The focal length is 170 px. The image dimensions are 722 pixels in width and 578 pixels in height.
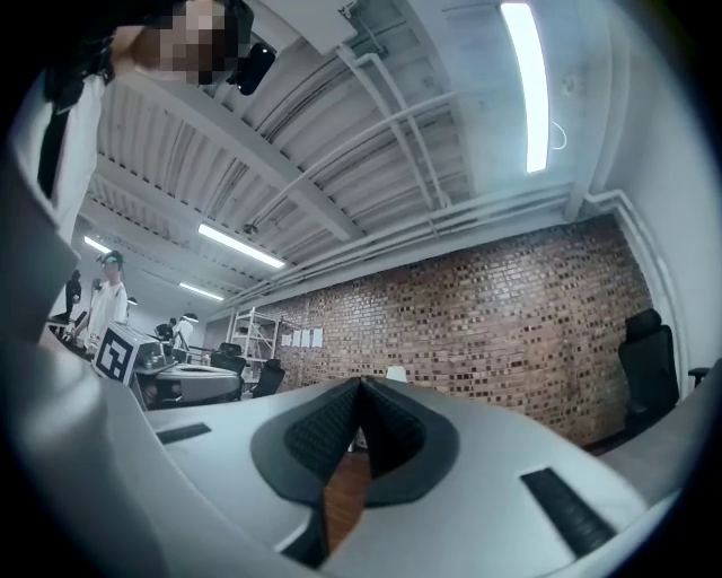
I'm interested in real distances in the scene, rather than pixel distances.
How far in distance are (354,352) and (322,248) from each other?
1713 mm

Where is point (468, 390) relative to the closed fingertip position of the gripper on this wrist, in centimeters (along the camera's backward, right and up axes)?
(-117.1, 100.5, -88.9)

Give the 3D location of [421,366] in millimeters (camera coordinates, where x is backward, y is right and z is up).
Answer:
(-1605, 623, -805)

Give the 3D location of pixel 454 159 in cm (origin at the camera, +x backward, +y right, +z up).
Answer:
(-130.5, 91.4, 126.4)

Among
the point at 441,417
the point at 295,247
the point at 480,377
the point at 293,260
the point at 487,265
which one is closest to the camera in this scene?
the point at 441,417

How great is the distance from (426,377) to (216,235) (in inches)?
108.24

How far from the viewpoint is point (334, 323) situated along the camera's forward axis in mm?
2442

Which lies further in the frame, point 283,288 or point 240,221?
point 283,288

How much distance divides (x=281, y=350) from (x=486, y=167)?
12.781 ft

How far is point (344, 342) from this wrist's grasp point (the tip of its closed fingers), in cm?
224.0

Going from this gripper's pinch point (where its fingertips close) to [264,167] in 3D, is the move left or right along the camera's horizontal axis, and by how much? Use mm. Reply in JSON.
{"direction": "left", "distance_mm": 830}

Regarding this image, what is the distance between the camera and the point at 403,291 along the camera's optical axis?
201.5 cm

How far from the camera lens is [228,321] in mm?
4591

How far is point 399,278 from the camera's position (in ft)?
6.903

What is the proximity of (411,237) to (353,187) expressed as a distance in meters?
0.844

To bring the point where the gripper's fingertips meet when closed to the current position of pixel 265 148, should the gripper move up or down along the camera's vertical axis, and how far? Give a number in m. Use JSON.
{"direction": "up", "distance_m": 1.300}

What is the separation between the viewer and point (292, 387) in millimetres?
2460

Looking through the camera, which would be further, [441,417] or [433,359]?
[433,359]

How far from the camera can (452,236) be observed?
1859 millimetres

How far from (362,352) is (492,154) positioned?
251.6cm

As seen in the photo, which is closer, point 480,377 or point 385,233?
point 480,377

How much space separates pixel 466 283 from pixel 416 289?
21.84 inches

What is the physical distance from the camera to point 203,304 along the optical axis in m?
4.436

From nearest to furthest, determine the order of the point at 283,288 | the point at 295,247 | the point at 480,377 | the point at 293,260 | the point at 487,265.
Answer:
the point at 480,377 < the point at 487,265 < the point at 295,247 < the point at 293,260 < the point at 283,288

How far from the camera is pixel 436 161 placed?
1.362 m

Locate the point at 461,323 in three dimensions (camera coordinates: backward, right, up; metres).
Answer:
(-1.529, 1.008, -0.350)

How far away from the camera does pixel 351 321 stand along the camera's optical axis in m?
2.288
